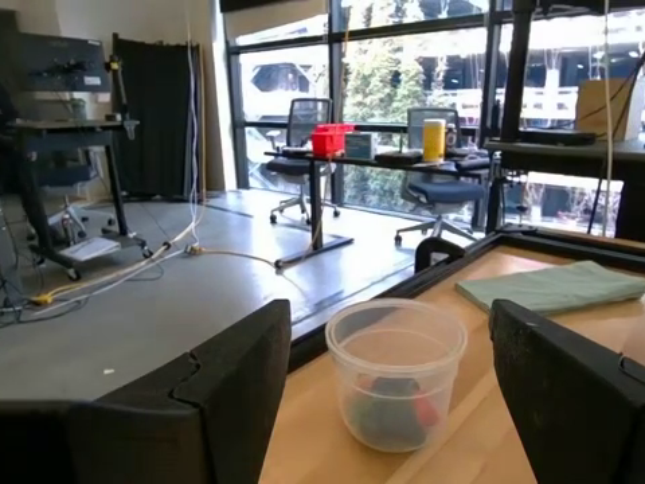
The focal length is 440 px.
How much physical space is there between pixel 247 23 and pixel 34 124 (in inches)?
100.56

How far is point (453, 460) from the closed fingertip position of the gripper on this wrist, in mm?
260

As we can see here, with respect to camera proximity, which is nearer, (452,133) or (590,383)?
(590,383)

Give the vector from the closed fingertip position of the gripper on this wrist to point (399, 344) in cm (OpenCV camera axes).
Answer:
(4.9, 6.9, 26.4)

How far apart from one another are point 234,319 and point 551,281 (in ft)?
6.316

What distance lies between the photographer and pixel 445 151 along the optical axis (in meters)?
2.241

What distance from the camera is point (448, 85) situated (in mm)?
3398

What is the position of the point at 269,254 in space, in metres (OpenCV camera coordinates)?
(-0.380, 0.093, 3.205)

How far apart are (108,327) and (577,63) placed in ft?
10.452

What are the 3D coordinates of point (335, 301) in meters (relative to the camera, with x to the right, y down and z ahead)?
(0.076, 0.337, 2.453)

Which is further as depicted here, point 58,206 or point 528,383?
point 58,206

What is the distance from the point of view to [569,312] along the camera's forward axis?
1.726 feet

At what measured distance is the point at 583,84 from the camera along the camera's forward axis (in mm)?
1099

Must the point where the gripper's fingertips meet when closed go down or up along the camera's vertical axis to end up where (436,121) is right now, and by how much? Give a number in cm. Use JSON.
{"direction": "up", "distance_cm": 61.9}

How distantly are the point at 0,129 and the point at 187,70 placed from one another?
2.138m

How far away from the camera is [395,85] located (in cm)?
364.1

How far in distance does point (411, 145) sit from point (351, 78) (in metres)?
1.530

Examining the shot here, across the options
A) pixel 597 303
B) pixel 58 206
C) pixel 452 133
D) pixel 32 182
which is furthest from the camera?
pixel 58 206

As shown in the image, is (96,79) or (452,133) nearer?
(452,133)

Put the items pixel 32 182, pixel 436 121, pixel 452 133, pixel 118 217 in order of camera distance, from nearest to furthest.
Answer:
pixel 436 121, pixel 452 133, pixel 32 182, pixel 118 217

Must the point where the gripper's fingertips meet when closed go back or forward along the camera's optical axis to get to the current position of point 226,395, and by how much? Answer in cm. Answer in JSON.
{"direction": "back", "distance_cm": 4.0}

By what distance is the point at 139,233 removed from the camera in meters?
3.830

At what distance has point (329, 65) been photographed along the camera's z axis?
3948 mm

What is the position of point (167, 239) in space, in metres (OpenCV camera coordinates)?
(-1.262, -0.016, 3.650)

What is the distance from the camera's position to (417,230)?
3.322 m

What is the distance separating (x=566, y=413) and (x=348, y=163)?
2366 millimetres

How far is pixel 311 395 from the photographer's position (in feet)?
1.284
